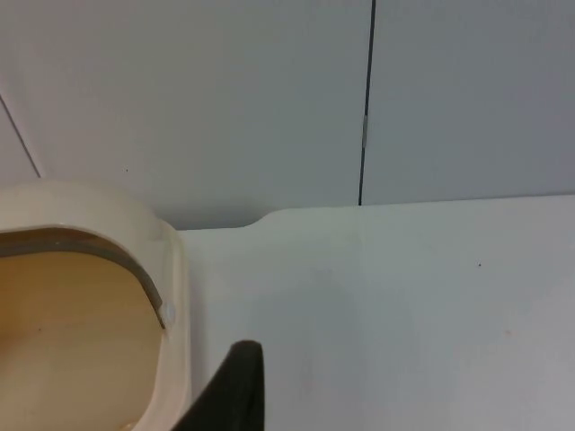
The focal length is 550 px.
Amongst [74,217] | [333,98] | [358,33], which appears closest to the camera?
[74,217]

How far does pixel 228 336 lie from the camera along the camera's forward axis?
0.591 m

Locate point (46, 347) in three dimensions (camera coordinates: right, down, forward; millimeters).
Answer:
(-257, 124, 592)

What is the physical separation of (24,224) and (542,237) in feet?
1.876

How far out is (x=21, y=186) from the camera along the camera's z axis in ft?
1.282

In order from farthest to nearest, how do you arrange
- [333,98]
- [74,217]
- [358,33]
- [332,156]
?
[332,156], [333,98], [358,33], [74,217]

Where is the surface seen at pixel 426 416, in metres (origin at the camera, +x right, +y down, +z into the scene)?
(0.132, 0.175, 0.520)

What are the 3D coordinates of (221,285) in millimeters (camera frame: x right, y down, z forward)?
(-76, 63, 640)

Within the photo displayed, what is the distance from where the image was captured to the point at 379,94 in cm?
59.7

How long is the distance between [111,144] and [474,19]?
1.349 feet

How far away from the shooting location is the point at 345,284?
0.633 meters

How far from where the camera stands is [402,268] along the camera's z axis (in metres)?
0.646

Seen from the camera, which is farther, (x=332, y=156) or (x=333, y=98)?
(x=332, y=156)

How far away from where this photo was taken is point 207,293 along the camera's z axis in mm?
633

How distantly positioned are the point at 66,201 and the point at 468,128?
0.454m

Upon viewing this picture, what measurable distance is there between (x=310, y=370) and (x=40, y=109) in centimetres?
40.2

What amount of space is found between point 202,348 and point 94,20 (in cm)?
34.3

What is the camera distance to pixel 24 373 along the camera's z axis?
57.1 centimetres

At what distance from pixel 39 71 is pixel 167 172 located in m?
0.178

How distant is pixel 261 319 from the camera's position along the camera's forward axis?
0.605 m

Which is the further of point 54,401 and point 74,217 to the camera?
point 54,401

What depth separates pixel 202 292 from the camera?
2.081 ft
